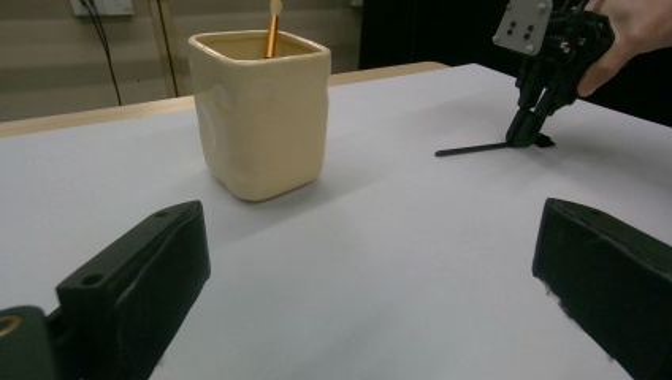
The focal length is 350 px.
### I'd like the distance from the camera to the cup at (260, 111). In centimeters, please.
22.4 cm.

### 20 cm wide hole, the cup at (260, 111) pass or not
Yes.

